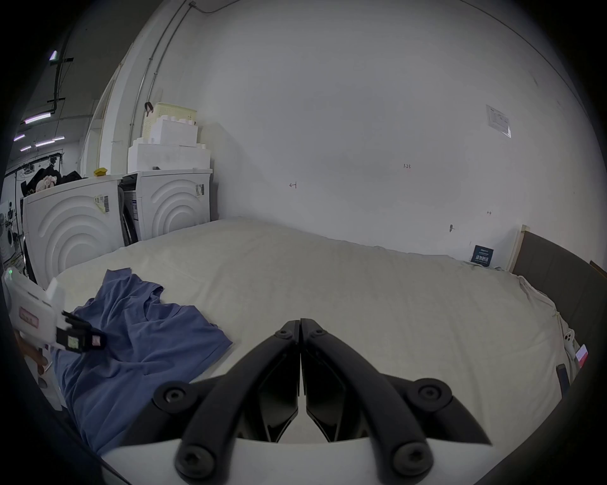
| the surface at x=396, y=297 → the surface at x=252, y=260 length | 47 centimeters. |
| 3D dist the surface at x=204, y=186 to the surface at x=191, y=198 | 14 centimeters. |
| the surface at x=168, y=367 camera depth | 19 centimeters. |
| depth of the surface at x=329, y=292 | 46 centimeters. |
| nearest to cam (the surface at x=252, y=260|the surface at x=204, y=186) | The surface at x=252, y=260. |
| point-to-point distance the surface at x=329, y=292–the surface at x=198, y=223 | 103 centimeters. |
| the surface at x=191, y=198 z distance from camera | 97 centimeters. |
